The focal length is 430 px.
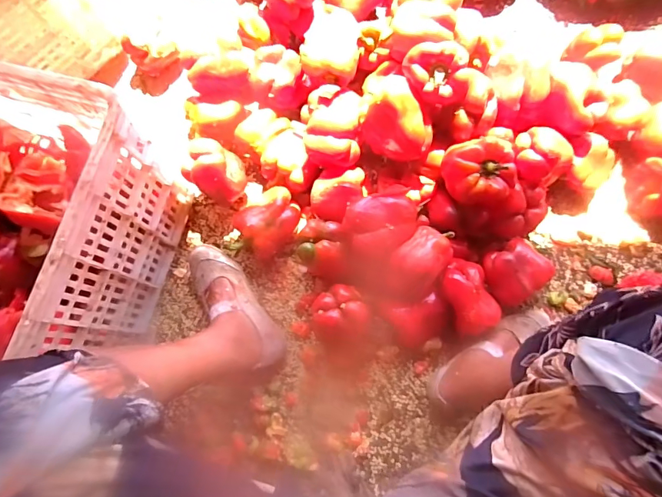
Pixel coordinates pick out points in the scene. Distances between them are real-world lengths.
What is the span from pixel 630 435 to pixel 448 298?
356 mm

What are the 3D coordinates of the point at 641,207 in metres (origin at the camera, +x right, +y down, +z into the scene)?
(0.564, -0.075, 0.761)

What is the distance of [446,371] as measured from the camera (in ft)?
2.25

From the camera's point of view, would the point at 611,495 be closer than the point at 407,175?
Yes

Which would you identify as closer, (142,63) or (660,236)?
(660,236)

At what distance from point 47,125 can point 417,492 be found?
2.778 ft

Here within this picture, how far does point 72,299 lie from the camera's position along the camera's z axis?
0.56 metres

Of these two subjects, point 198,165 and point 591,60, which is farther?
point 591,60

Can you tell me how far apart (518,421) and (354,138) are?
19.40 inches

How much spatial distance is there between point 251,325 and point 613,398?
509mm

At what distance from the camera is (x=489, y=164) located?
66.0 cm

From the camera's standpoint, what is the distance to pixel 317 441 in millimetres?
691

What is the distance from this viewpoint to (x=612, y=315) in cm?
40.2

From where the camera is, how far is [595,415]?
1.153ft

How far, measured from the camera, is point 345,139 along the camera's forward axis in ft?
2.36

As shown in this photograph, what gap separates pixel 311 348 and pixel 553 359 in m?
0.42

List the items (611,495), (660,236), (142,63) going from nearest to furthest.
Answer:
(611,495), (660,236), (142,63)

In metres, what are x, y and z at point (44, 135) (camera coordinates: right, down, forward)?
(-0.522, -0.205, 0.793)

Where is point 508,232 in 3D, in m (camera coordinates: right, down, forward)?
(0.306, -0.027, 0.728)

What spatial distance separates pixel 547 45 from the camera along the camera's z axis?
89.4 centimetres

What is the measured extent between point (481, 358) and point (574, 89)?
1.516 ft

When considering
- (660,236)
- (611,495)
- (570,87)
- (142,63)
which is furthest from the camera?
(142,63)

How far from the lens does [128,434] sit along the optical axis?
438mm
